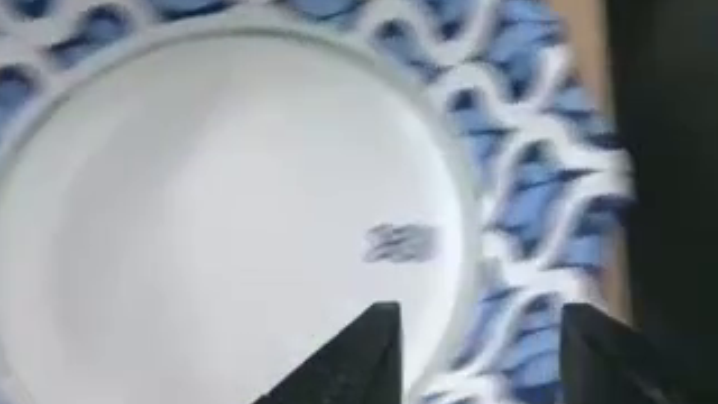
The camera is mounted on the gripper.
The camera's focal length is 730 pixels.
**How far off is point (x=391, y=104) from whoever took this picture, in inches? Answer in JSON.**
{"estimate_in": 8.3}

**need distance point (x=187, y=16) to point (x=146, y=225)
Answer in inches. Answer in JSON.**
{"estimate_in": 2.6}

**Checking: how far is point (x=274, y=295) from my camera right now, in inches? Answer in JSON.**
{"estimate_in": 7.8}

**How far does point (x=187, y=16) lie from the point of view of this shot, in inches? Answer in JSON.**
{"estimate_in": 8.9}

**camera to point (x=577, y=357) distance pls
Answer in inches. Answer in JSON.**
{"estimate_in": 3.7}

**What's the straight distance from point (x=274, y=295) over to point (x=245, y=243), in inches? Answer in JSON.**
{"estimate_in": 0.7}

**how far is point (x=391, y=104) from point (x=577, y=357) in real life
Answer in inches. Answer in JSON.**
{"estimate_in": 5.1}

